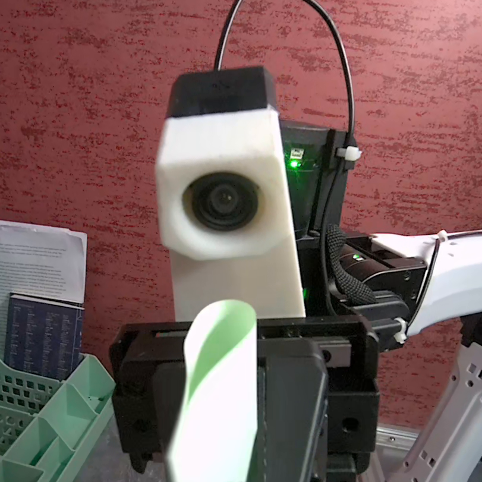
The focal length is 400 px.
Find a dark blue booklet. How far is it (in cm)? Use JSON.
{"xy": [46, 322], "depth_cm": 69.7}
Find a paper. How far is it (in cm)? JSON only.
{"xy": [14, 258], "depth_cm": 69.3}
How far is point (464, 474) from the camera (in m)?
0.430
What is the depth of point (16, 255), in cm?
69.3
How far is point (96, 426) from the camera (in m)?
0.668
